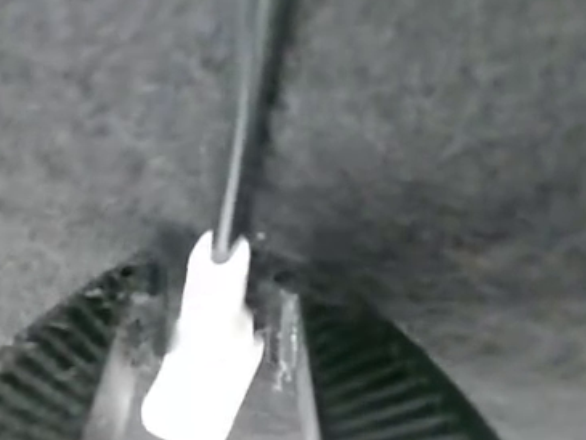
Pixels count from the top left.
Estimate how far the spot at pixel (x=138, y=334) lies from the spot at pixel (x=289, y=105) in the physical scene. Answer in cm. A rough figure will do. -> 5 cm
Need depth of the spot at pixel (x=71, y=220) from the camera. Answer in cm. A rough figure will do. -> 12 cm.
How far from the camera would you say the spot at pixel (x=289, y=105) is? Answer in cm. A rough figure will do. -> It's 9 cm away.
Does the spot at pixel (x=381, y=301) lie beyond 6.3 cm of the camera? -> yes
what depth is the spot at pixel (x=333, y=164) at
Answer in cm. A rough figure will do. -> Close to 10 cm.
